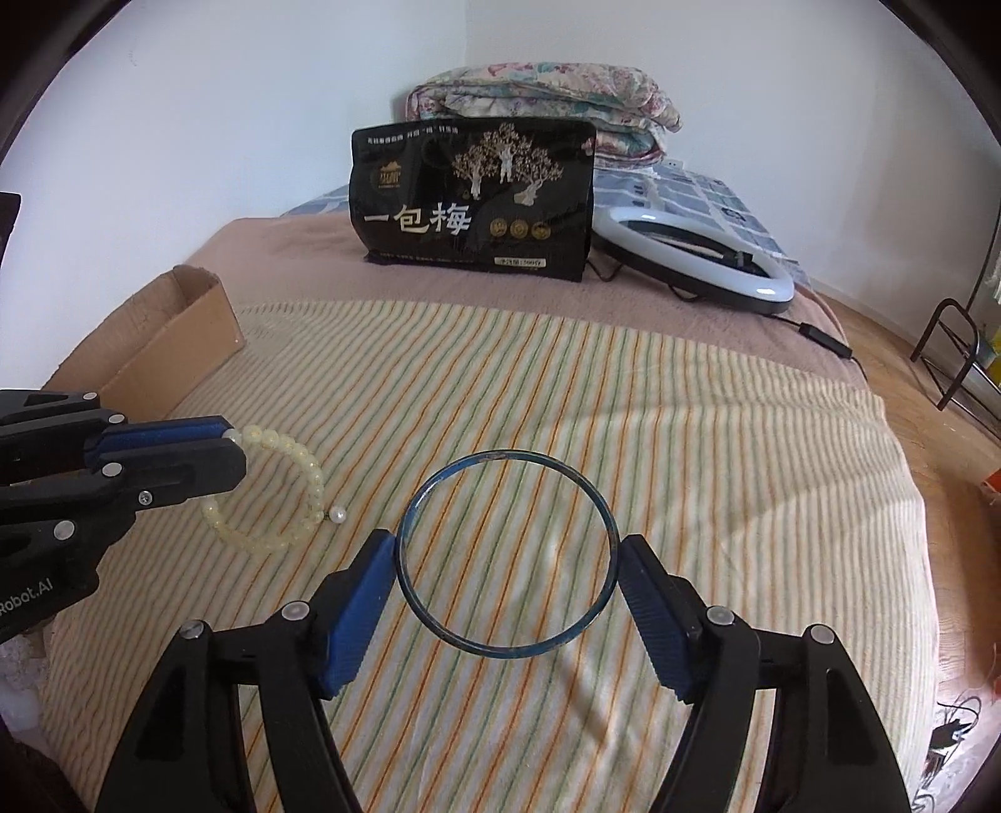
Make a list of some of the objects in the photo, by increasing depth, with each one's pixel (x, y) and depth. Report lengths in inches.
1. black snack bag: [513, 194], 11.3 in
2. white ring light: [774, 292], 11.5 in

